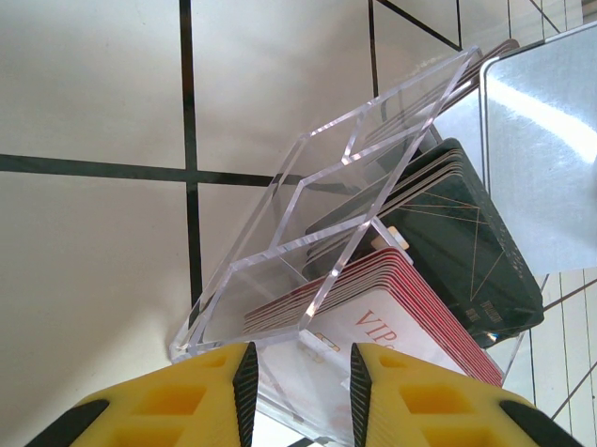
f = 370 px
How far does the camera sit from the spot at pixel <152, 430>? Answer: Depth: 5.7 centimetres.
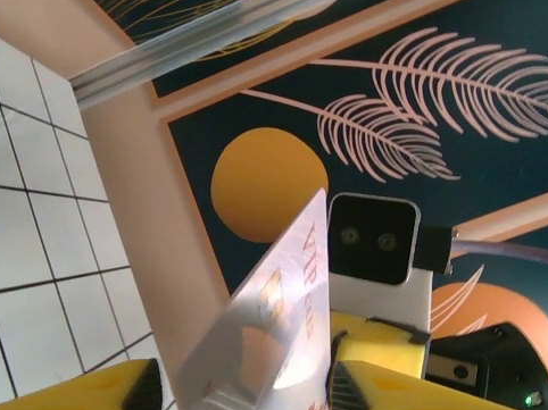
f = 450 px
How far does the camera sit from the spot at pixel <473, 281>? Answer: Depth: 63.8 centimetres.
